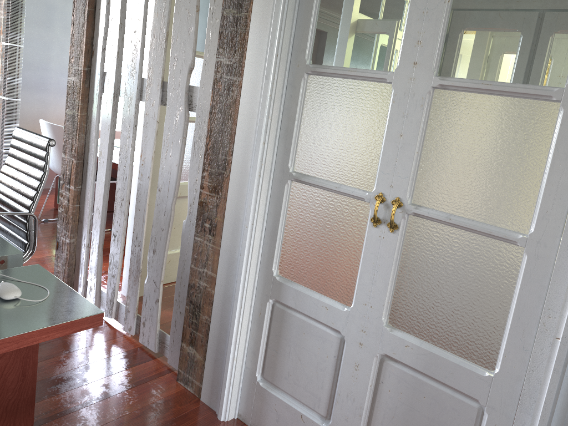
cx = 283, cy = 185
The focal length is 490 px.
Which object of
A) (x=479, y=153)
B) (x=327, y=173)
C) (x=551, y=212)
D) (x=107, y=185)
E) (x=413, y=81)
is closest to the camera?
(x=551, y=212)

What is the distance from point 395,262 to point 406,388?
1.38ft

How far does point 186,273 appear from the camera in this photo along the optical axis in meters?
2.35

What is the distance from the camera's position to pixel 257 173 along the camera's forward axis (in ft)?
6.36

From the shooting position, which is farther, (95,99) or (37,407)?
(95,99)

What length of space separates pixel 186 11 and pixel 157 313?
4.89 ft

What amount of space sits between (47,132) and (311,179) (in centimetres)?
308

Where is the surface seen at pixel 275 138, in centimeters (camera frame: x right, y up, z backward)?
(-3, 18, -194)

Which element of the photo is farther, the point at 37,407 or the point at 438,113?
the point at 37,407

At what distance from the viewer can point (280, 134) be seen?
6.36ft

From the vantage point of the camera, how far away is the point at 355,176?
1745 mm

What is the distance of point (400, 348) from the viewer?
164 centimetres

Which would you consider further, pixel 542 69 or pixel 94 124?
pixel 94 124

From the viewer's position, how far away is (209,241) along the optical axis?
85.2 inches

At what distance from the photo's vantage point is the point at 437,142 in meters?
1.55

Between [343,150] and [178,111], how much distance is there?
37.0 inches

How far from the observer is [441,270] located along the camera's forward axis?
1.55 metres

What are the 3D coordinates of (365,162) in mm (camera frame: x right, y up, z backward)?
(284, 81, -1717)

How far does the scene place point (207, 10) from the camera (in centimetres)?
321

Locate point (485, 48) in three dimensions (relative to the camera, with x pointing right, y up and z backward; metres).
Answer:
(0.59, 0.40, -1.44)

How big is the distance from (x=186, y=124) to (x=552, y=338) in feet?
5.55

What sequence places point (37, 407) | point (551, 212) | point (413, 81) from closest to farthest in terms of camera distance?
point (551, 212) < point (413, 81) < point (37, 407)

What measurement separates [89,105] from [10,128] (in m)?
1.30
